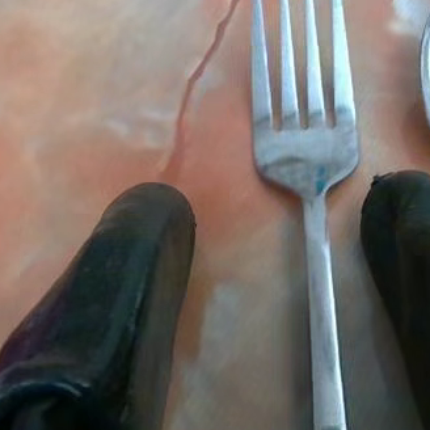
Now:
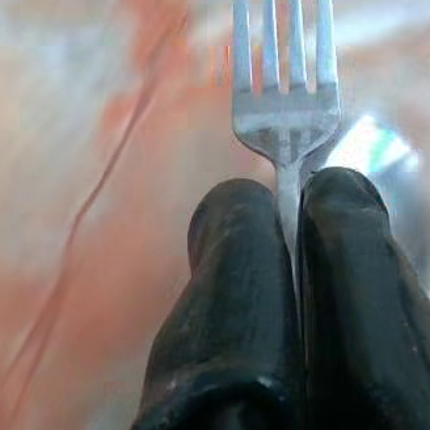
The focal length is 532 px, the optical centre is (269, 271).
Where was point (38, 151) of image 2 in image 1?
[138, 24]
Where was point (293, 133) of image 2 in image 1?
moved
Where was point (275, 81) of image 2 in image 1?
moved
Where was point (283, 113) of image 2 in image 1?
moved
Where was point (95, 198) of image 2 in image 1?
[203, 69]
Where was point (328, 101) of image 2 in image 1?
moved
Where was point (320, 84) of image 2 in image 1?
moved
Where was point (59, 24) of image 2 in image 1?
out of view
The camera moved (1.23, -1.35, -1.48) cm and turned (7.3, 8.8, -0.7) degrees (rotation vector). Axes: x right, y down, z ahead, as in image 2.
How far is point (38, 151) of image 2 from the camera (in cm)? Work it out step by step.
In image 1: (138, 24)
Lens distortion: small
With the camera's turn undone = (138, 24) rotated by (-7.3, -8.8, 0.7) degrees = (59, 90)
Disparity in y = 90 − 151 = -61 px
Pixels from centre = 90 − 271 = -181 px
Depth = (focal length × move down − pixels from centre × move ahead) / disparity = (532 × (-1.35) − (-181) × (-1.48)) / (-61) = (-718.2 − 267.88) / (-61) = -986.08 / (-61) = 16.2 cm
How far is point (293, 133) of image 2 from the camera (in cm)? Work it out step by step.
In image 1: it moved, so can't triangulate
Estimated depth ≈ 11.5 cm
